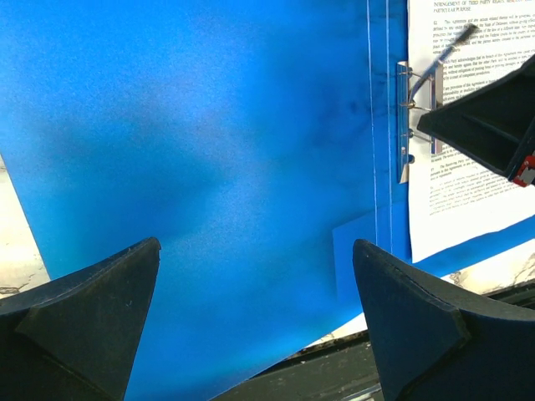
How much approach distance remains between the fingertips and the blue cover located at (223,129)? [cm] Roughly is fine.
9 centimeters

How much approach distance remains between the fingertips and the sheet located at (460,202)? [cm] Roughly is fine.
13 centimeters

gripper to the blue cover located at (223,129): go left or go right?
left

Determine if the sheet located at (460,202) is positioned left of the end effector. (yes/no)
no

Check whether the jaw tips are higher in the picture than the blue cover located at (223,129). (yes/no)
no

